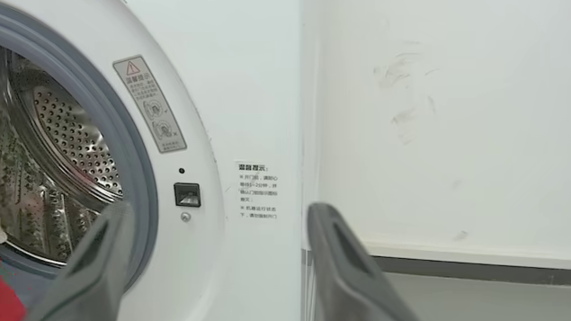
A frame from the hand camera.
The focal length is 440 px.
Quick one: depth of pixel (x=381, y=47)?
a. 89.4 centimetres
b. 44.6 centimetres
a
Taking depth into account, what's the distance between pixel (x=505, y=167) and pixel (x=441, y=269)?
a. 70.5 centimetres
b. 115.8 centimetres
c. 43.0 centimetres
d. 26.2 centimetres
d
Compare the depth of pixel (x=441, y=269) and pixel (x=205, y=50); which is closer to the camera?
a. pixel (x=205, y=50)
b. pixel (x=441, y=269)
a
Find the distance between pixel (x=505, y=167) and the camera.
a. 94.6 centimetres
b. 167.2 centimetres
a
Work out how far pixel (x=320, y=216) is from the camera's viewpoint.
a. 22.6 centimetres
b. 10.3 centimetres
b
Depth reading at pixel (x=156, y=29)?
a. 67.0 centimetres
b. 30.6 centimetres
b
